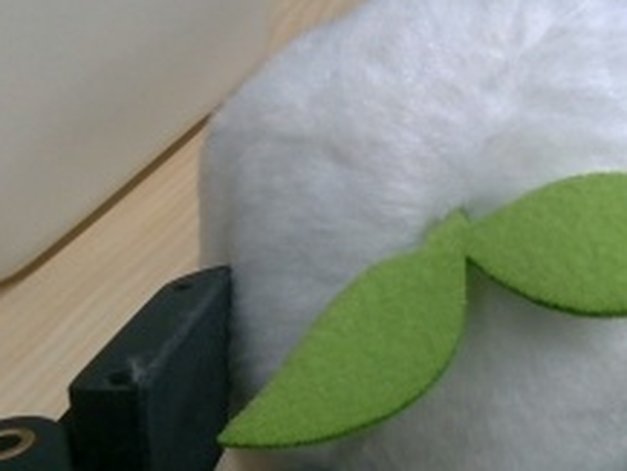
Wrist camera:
**How far into the scene is the spot at pixel <463, 160>, counting from the camera (centimetres)? Tell me briefly.**
The spot at pixel <463, 160> sits 7.9 cm from the camera.

**What depth would a depth sensor at the camera report for the spot at pixel <171, 13> (centimetres)? Use a full sentence.**
As far as I can tell, the spot at pixel <171, 13> is 29.7 cm from the camera.

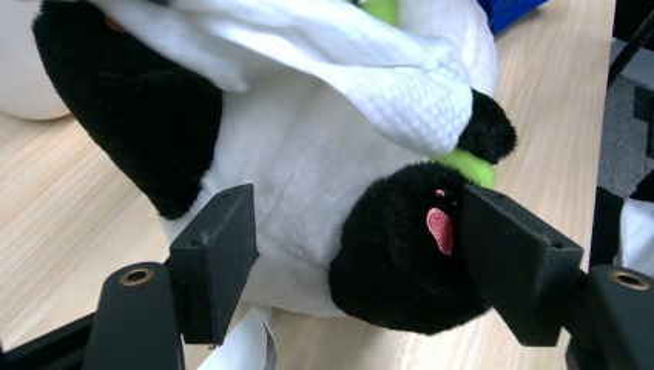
**How far into the scene is the spot at pixel <523, 150>, counting from the camera (centimetres)? Tell me briefly.**
The spot at pixel <523, 150> sits 24.0 cm from the camera.

**What depth would a depth sensor at the camera report for the spot at pixel <460, 339> (centimetres)? Use a full sentence.**
As far as I can tell, the spot at pixel <460, 339> is 17.5 cm from the camera.

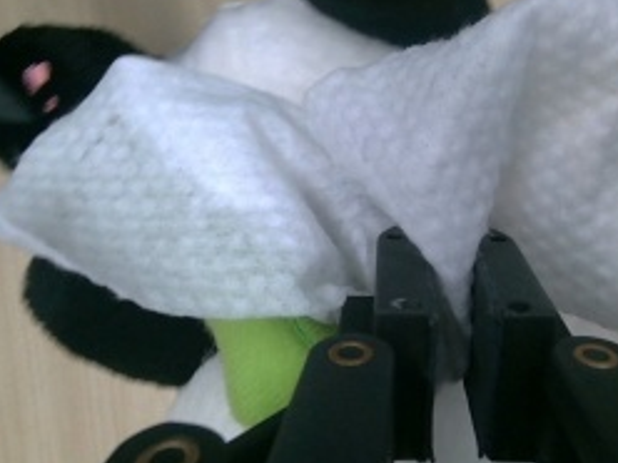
**How far into the scene is the spot at pixel <574, 352>, counting from the camera (centimetres)? Tell me briefly.**
The spot at pixel <574, 352> sits 6.5 cm from the camera.

**What depth would a depth sensor at the camera report for the spot at pixel <507, 327> (centimetres)? Use a full sentence.**
As far as I can tell, the spot at pixel <507, 327> is 7.0 cm from the camera.

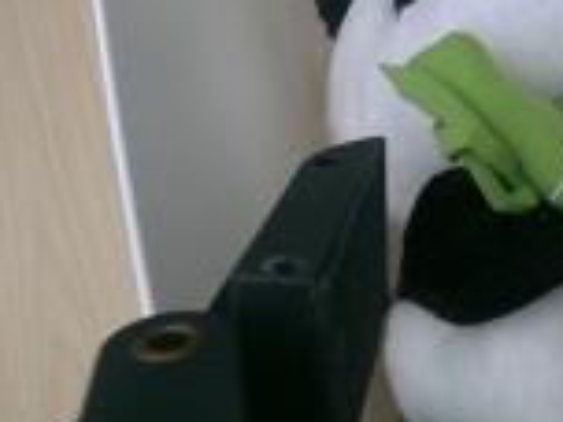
**How far into the scene is the spot at pixel <116, 227>, counting from the camera (centimetres)? Tell me briefly.**
The spot at pixel <116, 227> sits 34.2 cm from the camera.

**What depth would a depth sensor at the camera report for the spot at pixel <464, 209> (centimetres)? Use a full sentence.**
As far as I can tell, the spot at pixel <464, 209> is 17.0 cm from the camera.

